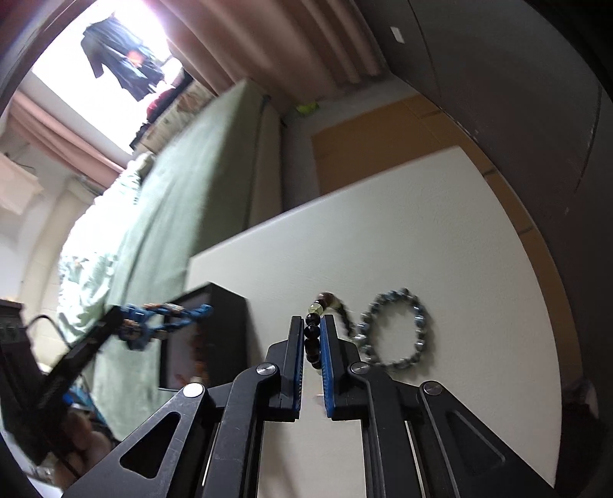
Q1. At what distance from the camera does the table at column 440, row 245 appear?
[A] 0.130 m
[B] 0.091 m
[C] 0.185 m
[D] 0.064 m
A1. C

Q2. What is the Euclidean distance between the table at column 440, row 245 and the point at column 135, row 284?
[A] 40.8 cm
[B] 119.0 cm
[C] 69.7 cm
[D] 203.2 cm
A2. C

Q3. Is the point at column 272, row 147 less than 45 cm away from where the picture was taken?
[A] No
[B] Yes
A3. A

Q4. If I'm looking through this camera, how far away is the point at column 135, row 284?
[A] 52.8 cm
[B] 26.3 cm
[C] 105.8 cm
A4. A

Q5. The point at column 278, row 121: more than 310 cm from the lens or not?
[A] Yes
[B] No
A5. B

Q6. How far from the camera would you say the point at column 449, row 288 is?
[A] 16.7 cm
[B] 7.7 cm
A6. A

